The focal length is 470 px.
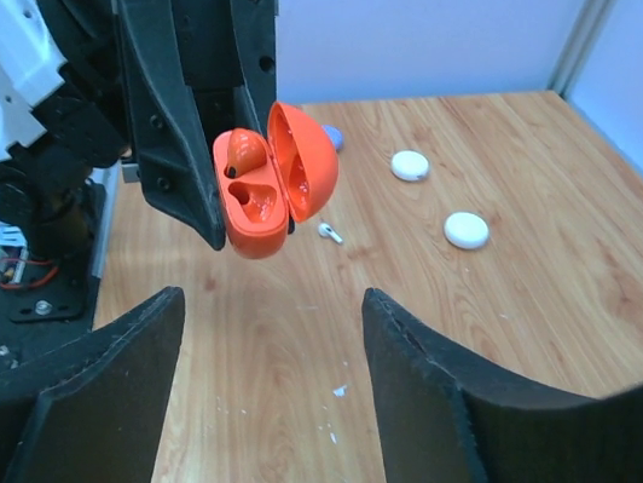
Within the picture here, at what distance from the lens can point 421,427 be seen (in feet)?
0.278

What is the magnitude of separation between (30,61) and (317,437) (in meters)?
0.351

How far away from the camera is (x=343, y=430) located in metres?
0.398

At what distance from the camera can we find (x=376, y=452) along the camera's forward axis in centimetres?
38.8

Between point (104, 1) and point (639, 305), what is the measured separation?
564 millimetres

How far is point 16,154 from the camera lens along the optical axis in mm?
371

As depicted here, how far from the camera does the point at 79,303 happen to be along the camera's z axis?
0.451m

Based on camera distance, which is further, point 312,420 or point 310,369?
point 310,369

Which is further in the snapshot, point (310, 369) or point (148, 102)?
point (310, 369)

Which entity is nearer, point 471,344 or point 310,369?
point 310,369

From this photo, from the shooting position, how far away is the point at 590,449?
1.72 inches

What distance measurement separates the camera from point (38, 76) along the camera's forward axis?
297 mm

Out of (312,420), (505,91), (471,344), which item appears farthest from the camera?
(505,91)

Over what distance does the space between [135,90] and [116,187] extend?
1.376ft

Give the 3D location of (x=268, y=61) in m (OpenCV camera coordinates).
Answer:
(-0.024, -0.082, 0.213)

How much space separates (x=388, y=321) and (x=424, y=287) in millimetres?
407

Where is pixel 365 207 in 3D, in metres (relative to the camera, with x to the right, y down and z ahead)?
(0.054, -0.042, 0.589)

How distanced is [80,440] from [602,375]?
494 mm

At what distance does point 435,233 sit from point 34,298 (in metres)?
0.442

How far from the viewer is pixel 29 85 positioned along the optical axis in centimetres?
30.3

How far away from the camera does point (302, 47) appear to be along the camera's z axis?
0.714m

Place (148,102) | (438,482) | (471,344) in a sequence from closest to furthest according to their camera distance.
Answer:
(438,482), (148,102), (471,344)

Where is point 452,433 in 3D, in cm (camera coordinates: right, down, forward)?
(1.9, 2.7, 6.8)
